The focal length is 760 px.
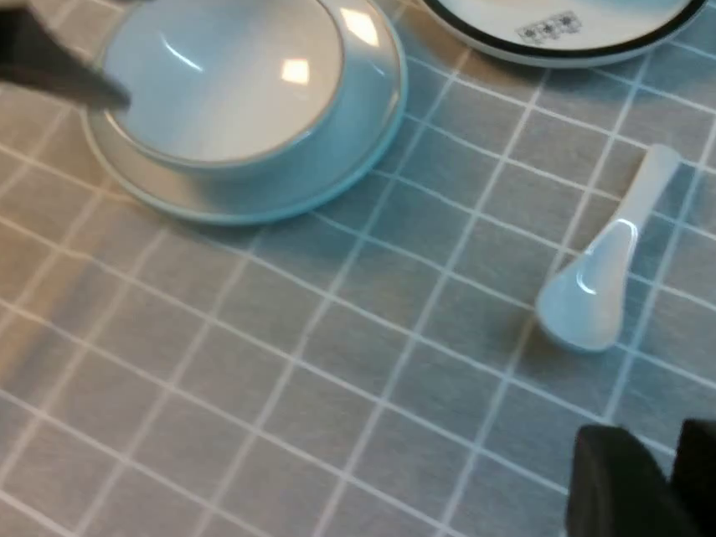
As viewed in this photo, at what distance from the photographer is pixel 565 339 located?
0.335 metres

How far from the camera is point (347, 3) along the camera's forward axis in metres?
0.449

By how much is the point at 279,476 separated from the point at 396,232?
0.138 meters

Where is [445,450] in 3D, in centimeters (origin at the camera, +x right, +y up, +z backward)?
(4.1, -8.4, -34.9)

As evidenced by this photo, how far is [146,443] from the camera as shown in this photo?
0.360m

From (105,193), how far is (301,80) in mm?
128

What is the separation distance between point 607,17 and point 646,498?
1.370 ft

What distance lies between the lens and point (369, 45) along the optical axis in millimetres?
433

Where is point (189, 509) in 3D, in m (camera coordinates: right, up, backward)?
(-0.076, -0.109, -0.345)

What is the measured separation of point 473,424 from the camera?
354 millimetres

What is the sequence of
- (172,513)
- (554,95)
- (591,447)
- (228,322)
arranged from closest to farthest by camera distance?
(591,447) < (172,513) < (228,322) < (554,95)

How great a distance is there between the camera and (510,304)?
0.380 meters

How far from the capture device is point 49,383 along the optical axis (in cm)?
37.7

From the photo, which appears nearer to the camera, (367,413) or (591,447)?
(591,447)

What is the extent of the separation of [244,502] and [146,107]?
199 millimetres

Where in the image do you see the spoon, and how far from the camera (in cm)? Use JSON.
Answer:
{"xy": [599, 276], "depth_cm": 37.1}

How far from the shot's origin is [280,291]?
0.390m

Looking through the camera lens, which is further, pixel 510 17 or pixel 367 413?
pixel 510 17
